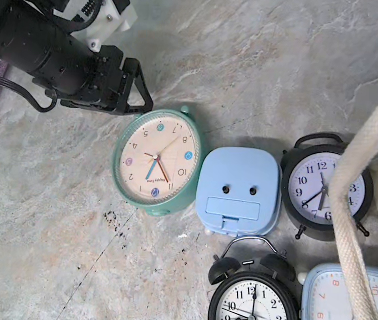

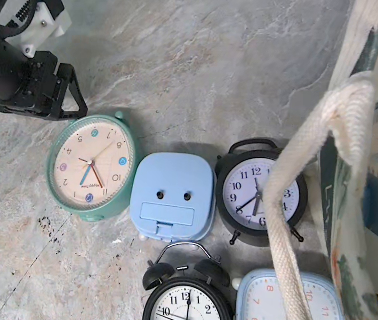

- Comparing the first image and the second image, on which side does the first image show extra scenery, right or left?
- Left.
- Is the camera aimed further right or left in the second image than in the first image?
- Right.
